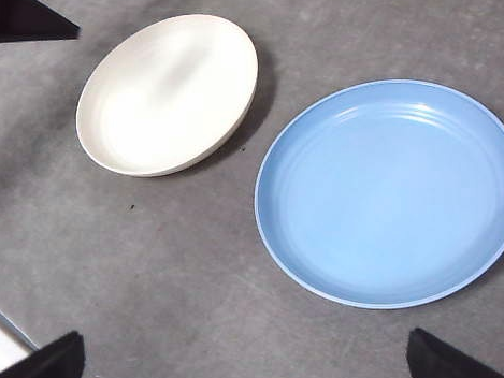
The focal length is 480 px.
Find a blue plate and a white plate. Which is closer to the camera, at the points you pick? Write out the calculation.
Blue plate: at (389, 198), depth ≈ 39.0 cm
White plate: at (167, 97), depth ≈ 51.7 cm
Comparison: 39.0 < 51.7
Answer: blue plate
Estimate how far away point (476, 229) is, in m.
0.357
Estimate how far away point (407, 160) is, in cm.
39.7
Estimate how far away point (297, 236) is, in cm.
39.8
